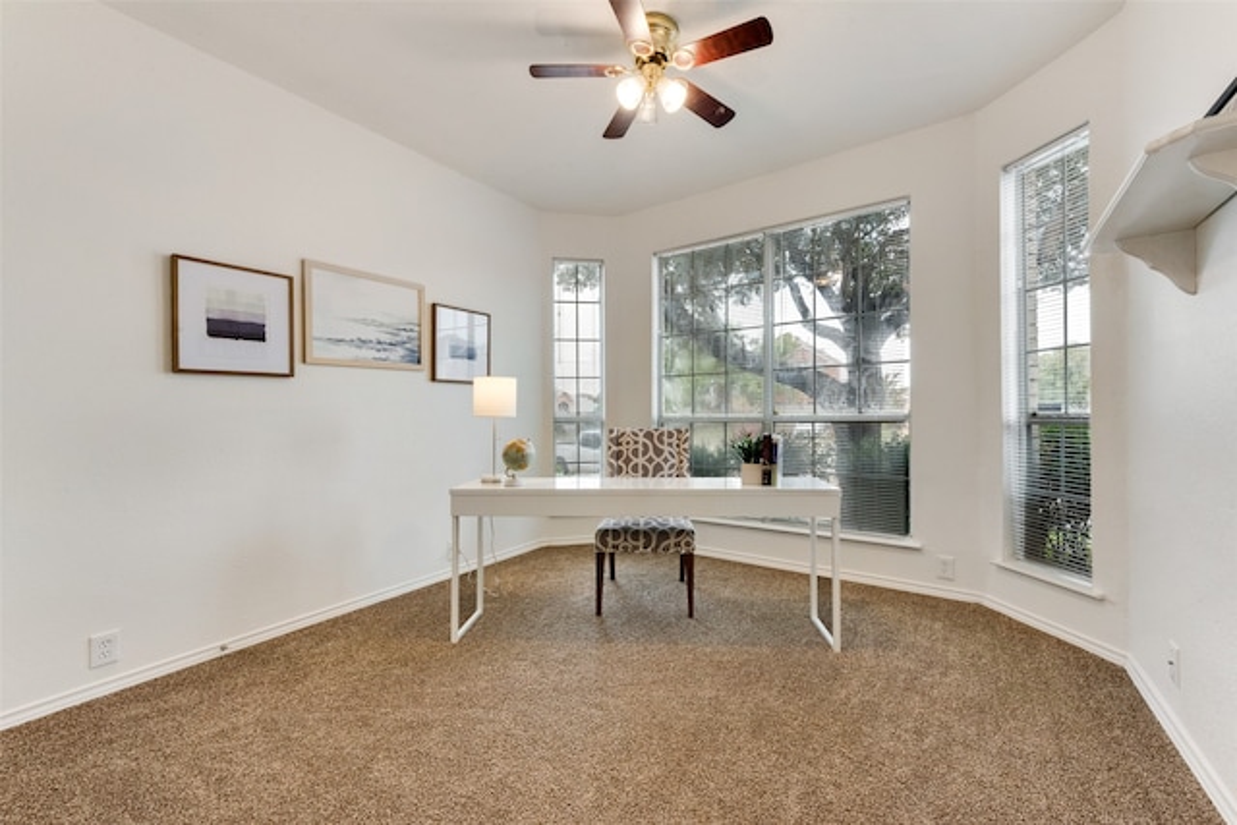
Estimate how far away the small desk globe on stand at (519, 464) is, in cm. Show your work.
Edges: (516, 438), (516, 483)
Actual size ≈ 23.2 cm
Size in pixels = 483 - 438 = 45 px
Focal length ≈ 530 px
Depth = focal length × actual size / size in pixels = 530 × 23.2 / 45 = 273.2 cm
